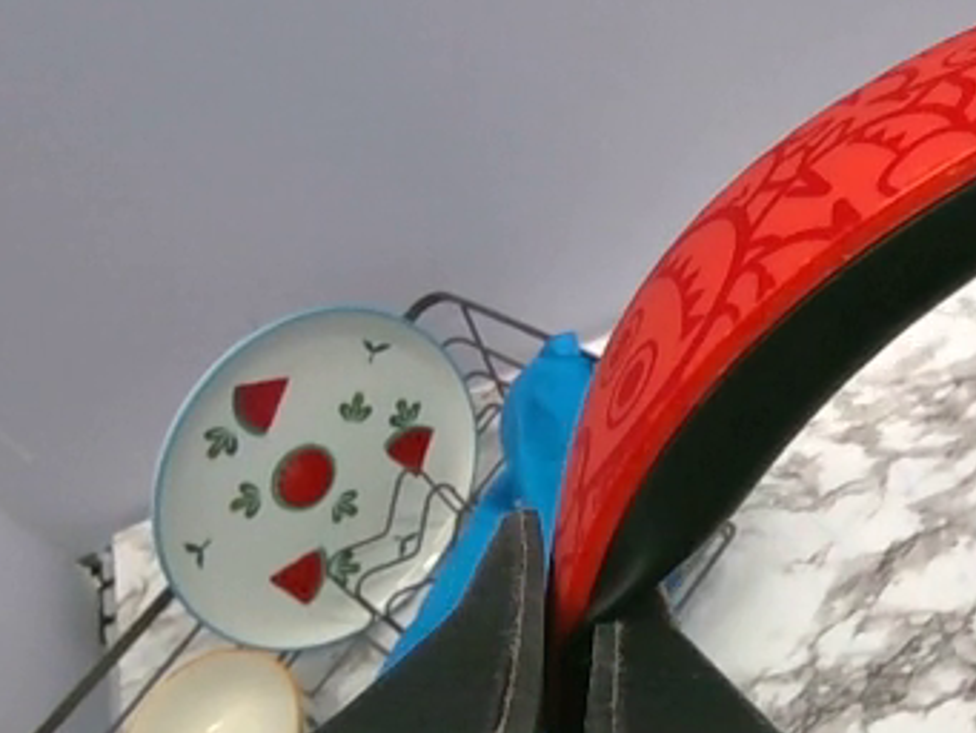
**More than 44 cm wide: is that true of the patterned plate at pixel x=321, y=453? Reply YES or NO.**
NO

